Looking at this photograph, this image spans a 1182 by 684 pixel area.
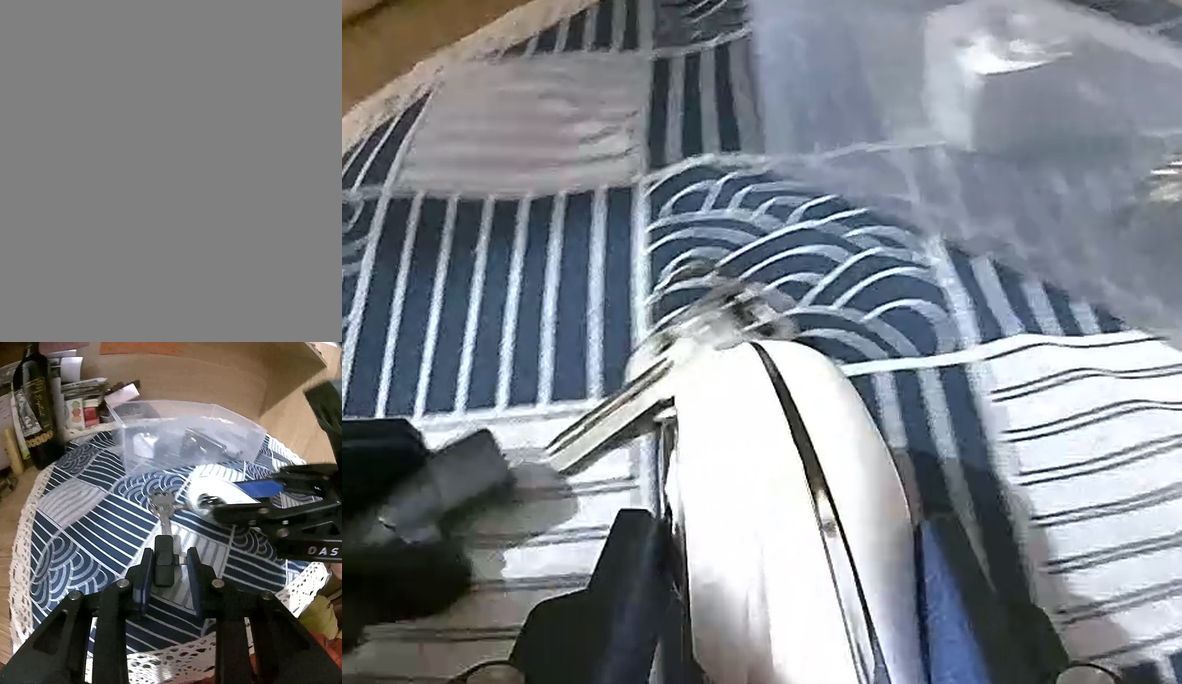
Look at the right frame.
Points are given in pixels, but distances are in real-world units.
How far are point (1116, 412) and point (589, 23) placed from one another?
0.23 m

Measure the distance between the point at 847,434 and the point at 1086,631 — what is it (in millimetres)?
66

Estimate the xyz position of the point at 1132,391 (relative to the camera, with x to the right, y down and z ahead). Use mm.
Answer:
(83, 11, 162)

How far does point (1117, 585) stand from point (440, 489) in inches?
5.23

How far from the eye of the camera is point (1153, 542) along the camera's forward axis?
0.14 m

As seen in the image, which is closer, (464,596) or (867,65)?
(464,596)

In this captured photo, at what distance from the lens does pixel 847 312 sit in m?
0.18

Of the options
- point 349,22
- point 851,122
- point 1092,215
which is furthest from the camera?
point 349,22

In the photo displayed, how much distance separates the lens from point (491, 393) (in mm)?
171

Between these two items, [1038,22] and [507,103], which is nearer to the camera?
[1038,22]

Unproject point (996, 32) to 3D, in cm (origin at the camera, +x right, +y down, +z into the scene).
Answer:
(4.4, -5.9, 13.7)

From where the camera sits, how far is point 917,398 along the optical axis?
16.5 centimetres

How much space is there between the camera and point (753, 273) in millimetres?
189

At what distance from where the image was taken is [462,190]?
0.21 m

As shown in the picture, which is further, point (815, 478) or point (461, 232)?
point (461, 232)

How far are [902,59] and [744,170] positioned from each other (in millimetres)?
66

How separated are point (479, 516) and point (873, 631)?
9.1 centimetres

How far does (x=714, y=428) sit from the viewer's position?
11.1 centimetres

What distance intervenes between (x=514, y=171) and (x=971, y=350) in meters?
0.14

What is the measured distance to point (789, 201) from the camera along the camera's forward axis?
0.663 ft

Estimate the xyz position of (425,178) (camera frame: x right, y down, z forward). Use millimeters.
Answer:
(-98, -48, 211)

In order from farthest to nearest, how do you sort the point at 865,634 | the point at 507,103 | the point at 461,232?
the point at 507,103 > the point at 461,232 > the point at 865,634

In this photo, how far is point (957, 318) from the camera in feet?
0.58
